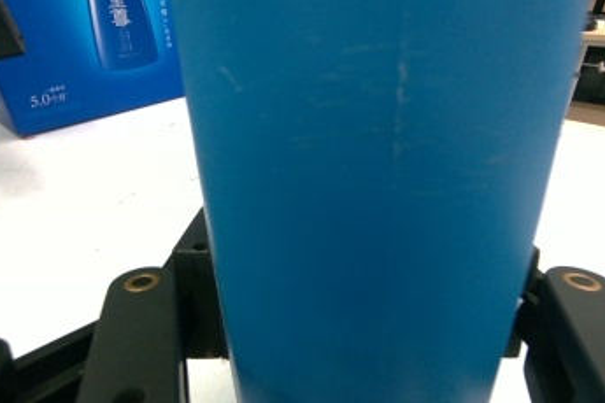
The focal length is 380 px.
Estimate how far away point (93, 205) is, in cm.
25.6
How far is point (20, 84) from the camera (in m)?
0.351
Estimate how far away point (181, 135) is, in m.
0.365
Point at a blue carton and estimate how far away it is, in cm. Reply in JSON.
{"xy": [69, 44], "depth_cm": 36.9}
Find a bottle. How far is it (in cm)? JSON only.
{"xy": [123, 30], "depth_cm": 40.2}
